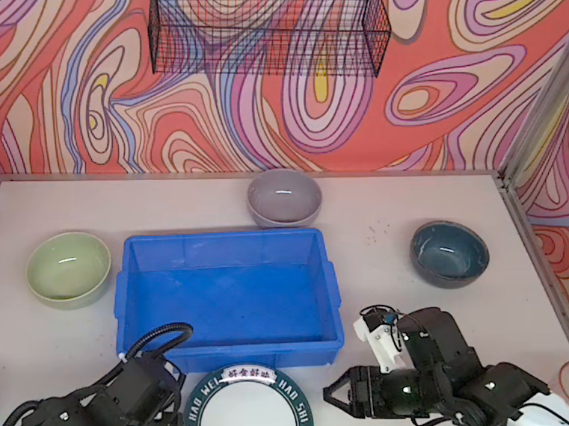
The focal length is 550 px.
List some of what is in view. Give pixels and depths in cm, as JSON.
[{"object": "grey purple bowl", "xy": [284, 196], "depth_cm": 115.7}, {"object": "green bowl", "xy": [65, 270], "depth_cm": 105.3}, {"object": "dark blue bowl", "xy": [448, 255], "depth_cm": 109.0}]
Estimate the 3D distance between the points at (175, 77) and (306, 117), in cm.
29.3
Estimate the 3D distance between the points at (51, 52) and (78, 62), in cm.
5.3
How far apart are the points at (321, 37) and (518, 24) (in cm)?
36.5
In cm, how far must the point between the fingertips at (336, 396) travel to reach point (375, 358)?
10.8
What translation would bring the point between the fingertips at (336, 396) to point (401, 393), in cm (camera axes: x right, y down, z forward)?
5.9, -3.8, -11.2
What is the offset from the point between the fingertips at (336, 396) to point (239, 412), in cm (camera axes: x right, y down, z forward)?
-14.2, 4.0, 5.2
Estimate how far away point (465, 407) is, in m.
0.59
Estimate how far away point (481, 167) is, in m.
1.30
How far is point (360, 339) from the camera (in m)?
0.78
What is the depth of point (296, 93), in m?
1.14
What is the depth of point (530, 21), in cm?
102.0
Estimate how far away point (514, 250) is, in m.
1.13
